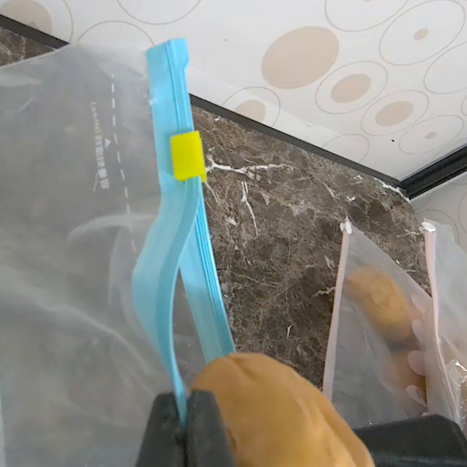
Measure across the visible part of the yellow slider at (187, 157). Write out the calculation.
Physical span ≈ 1.3 cm
Edges: (184, 133), (191, 179)
Span in the image = √((191 - 184)² + (179 - 133)²) = 47 px
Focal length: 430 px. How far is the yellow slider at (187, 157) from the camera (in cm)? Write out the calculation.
Distance from the camera = focal length · physical span / span in the image = 430 · 1.3 / 47 = 11.9 cm
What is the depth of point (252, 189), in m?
0.552
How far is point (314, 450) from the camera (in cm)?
8.9
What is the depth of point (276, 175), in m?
0.596
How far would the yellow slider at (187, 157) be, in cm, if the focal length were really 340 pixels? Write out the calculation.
Distance from the camera = focal length · physical span / span in the image = 340 · 1.3 / 47 = 9.4 cm
